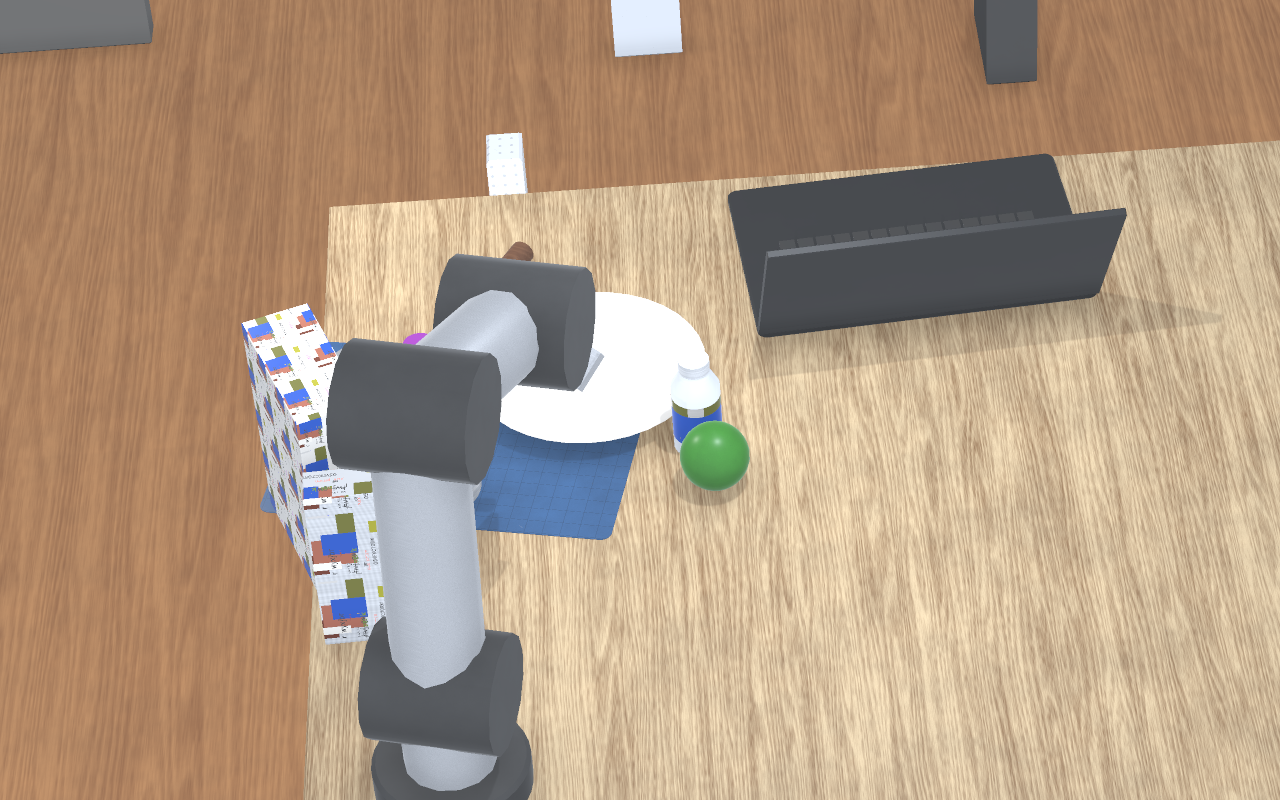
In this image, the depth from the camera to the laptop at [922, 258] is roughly 360 centimetres.
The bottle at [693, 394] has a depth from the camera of 357 centimetres.
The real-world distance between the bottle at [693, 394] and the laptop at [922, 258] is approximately 26 centimetres.
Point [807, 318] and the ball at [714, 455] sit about 24 centimetres from each other.
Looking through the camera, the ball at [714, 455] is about 354 centimetres away.
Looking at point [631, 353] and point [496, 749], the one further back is point [631, 353].
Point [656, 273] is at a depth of 384 centimetres.
